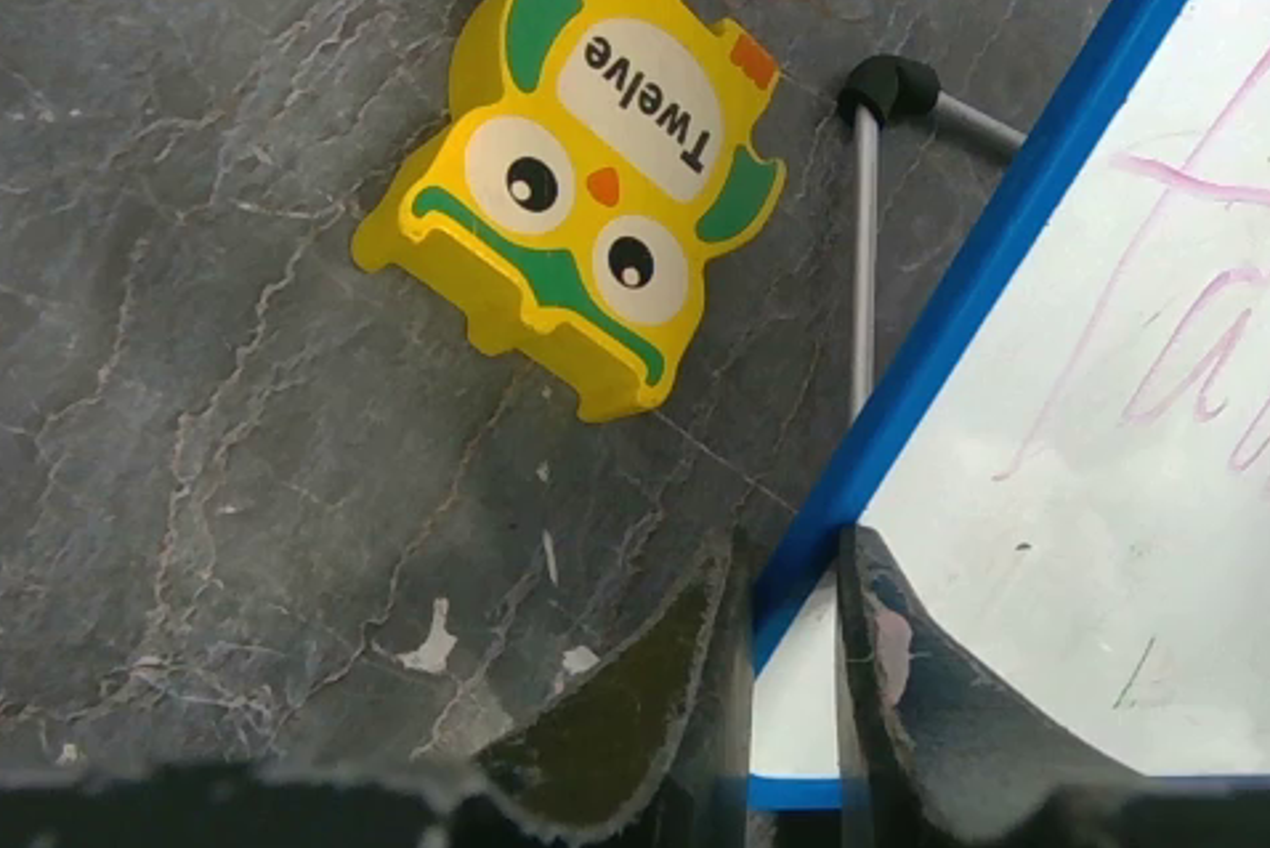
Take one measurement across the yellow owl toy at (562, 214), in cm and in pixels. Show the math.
Physical size ≈ 6.5 cm
Opposite edges: (486, 351), (682, 4)
Size in pixels = sqrt((682 - 486)^2 + (351 - 4)^2) = 399 px
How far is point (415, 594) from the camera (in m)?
0.164
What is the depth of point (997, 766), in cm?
7.5
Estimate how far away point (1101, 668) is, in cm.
19.0
